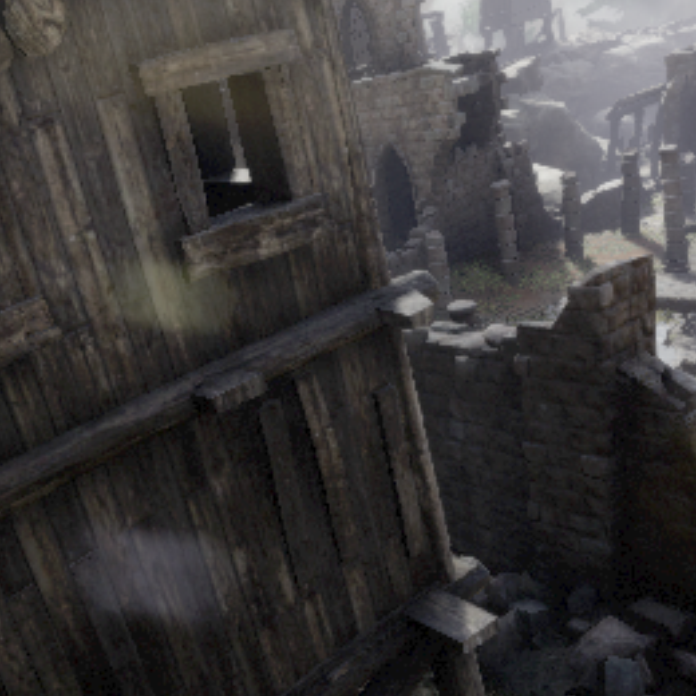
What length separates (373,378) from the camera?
710 centimetres

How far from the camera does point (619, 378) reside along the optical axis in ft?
42.4

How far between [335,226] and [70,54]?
232 cm

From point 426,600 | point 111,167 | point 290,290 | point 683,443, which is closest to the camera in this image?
point 111,167

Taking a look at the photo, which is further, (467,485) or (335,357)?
(467,485)

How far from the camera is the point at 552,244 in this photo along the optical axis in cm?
3537

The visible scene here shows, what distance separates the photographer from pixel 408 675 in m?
7.76

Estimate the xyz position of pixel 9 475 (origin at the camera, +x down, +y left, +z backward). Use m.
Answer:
(0.76, 2.04, -4.85)

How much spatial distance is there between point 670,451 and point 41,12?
10.5 meters

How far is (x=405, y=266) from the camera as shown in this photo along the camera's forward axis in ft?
102

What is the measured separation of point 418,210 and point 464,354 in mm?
17978

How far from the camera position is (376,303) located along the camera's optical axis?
22.7ft

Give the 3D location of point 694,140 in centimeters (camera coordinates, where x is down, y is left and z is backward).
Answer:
(-876, -1432, -4203)

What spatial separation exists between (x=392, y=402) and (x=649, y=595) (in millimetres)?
8007

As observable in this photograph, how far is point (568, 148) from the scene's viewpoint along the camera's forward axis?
46.9 metres

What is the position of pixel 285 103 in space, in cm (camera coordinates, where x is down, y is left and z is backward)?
(-170, 48, -617)

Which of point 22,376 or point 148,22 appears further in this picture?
point 148,22

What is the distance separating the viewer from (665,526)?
1314 centimetres

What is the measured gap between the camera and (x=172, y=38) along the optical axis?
219 inches

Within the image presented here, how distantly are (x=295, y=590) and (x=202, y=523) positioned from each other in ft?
3.86

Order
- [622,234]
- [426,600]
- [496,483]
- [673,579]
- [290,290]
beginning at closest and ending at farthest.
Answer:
[290,290]
[426,600]
[673,579]
[496,483]
[622,234]

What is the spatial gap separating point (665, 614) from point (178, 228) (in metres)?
10.2
